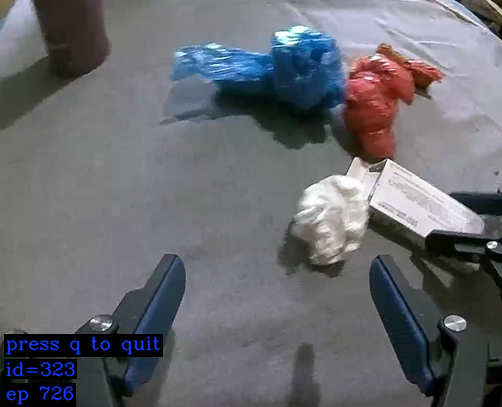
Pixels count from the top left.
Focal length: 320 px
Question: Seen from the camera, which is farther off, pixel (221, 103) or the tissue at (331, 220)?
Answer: Pixel (221, 103).

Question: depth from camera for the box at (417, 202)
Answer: About 200 millimeters.

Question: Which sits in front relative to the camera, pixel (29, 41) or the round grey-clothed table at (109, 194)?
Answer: The round grey-clothed table at (109, 194).

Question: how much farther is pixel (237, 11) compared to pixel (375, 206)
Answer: About 111 millimeters.

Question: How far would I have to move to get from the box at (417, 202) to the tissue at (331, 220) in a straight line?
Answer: About 72 millimeters.

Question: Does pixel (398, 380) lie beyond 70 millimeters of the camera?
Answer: Yes.

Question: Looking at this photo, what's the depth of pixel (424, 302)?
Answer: About 85 millimeters.

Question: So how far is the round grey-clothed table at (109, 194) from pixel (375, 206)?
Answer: About 174 millimeters.

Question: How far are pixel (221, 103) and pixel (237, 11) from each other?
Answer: About 151 millimeters.

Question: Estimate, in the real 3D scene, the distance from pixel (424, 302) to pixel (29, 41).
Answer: About 412 millimeters.

